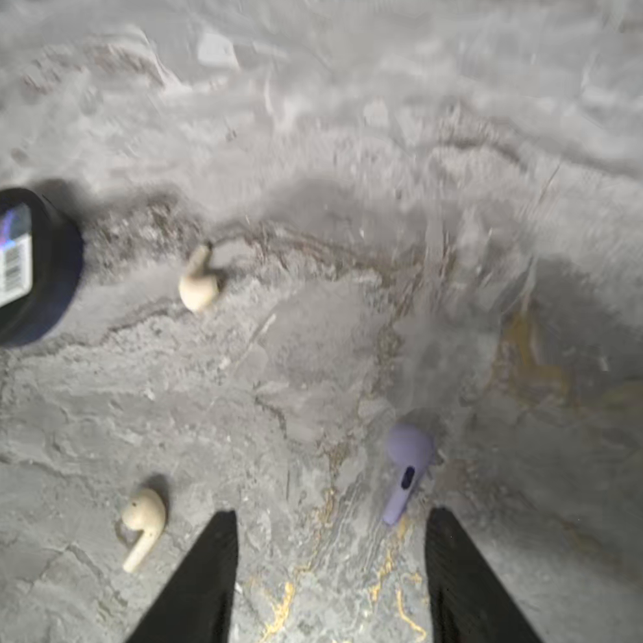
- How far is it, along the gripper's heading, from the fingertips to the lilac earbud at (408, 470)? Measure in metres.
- 0.05 m
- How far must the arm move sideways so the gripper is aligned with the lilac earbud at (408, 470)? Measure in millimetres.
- 25 mm to the right
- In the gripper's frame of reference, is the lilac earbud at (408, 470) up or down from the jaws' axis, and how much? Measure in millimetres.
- 31 mm down
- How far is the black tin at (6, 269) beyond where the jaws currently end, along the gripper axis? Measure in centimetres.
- 14 cm
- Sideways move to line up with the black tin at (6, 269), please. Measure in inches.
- 7 in to the left
